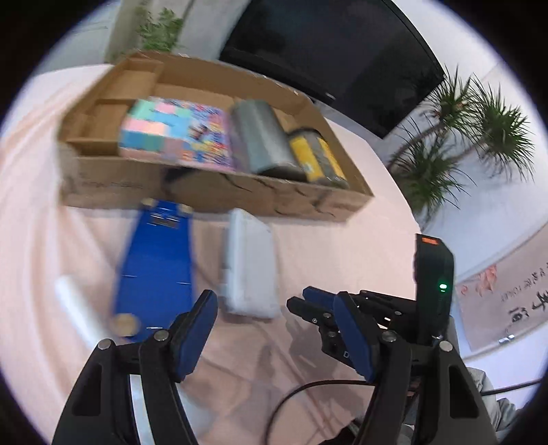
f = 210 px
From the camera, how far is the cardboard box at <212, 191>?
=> 205 millimetres
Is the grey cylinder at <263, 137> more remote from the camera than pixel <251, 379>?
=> Yep
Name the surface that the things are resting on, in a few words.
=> A pale tabletop
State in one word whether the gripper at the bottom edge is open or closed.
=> Open
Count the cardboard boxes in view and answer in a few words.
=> One cardboard box
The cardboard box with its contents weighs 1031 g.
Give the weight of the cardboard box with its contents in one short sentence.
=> The cardboard box with its contents weighs 1031 g.
